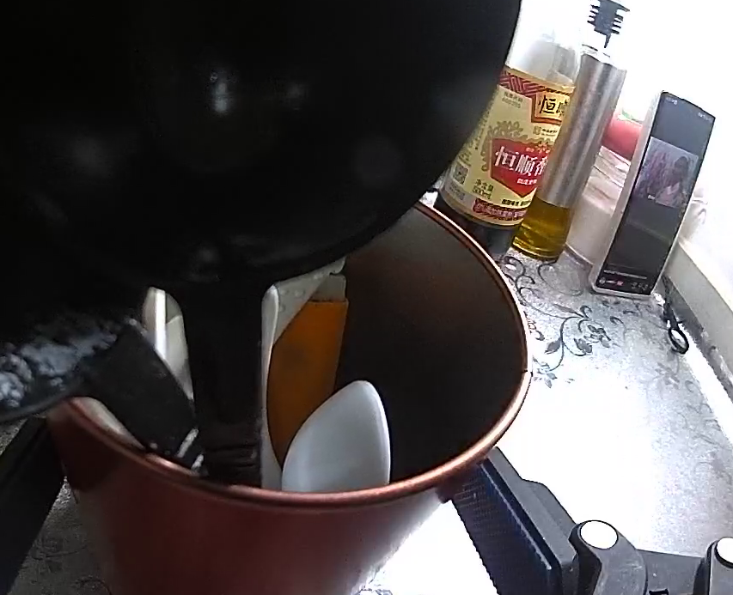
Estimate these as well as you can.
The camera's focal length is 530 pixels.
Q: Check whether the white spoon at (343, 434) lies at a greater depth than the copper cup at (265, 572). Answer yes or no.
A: Yes
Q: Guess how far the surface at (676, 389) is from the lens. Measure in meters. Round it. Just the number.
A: 0.33
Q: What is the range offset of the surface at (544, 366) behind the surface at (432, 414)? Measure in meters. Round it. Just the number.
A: 0.18
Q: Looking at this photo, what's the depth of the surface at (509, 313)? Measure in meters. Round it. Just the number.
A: 0.11
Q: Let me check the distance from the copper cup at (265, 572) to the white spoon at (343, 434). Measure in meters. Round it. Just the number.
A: 0.04
